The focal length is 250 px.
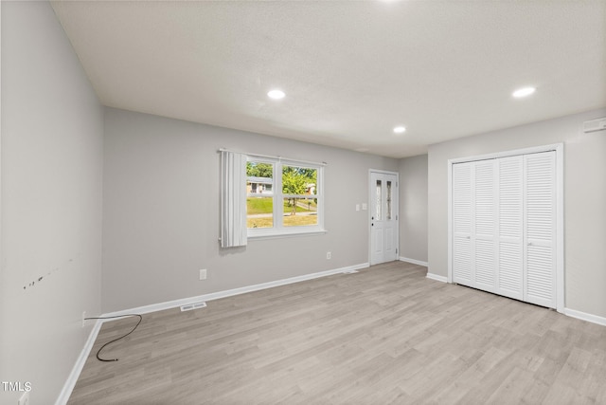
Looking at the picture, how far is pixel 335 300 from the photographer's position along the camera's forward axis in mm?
3561

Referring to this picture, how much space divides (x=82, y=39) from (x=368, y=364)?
331 cm

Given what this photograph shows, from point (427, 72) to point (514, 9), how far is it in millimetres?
718

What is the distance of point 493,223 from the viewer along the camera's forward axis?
151 inches

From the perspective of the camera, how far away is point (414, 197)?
19.2 feet

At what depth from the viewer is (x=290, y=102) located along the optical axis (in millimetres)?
2824

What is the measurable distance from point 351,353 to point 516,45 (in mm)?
2758

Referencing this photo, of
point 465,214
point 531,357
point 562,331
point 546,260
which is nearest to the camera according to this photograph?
point 531,357

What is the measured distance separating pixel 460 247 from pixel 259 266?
11.1ft

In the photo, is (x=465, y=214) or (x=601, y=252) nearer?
(x=601, y=252)

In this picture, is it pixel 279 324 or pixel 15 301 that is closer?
pixel 15 301

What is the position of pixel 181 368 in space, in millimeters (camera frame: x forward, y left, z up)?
(2082, 1010, -1376)

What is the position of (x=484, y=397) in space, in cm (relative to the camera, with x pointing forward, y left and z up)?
(176, -127, -137)

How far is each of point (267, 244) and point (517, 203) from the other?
3754mm

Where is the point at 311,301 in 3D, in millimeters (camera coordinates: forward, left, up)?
(3527, -127, -1385)

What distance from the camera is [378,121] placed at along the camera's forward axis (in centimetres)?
346

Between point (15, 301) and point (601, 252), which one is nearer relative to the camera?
point (15, 301)

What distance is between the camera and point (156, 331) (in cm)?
268

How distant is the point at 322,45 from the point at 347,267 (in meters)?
4.25

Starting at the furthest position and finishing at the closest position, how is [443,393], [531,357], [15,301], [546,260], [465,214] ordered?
[465,214]
[546,260]
[531,357]
[443,393]
[15,301]

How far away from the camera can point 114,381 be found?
1917 millimetres

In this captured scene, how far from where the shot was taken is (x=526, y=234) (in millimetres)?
3494

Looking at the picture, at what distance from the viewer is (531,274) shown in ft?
11.3
